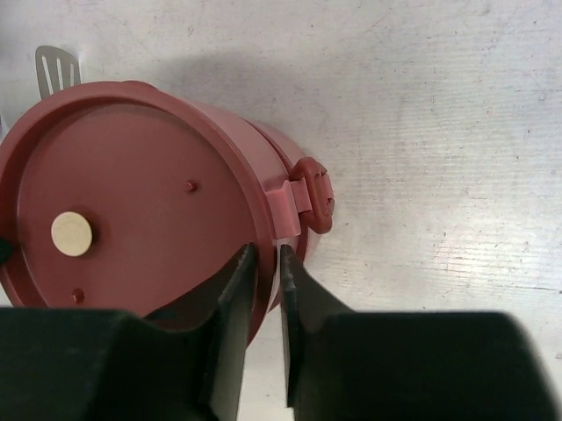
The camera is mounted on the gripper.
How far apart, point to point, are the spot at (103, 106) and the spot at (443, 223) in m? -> 0.226 m
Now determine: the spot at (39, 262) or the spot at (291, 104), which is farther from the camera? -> The spot at (291, 104)
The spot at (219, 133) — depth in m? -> 0.136 m
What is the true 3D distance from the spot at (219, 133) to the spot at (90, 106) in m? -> 0.065 m
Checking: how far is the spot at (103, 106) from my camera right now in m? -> 0.151 m
